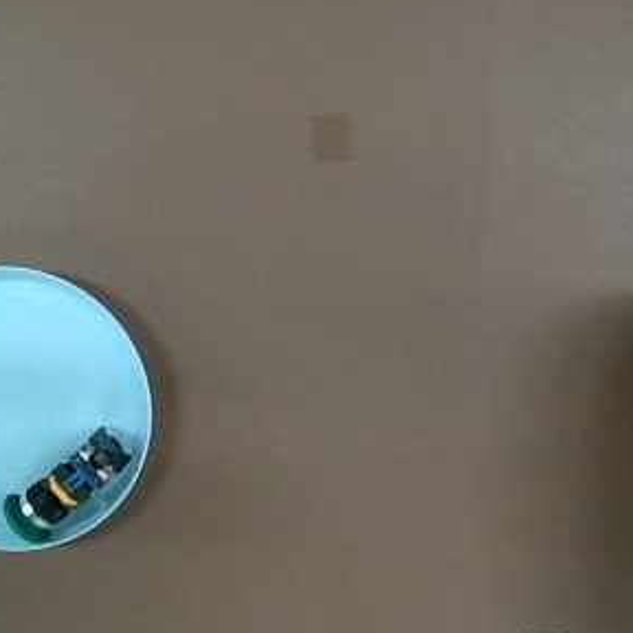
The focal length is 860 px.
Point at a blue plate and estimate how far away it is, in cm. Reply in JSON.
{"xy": [3, 365], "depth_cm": 55.9}
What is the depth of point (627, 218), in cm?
53.7
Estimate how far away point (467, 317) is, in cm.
54.7
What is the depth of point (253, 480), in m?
0.563
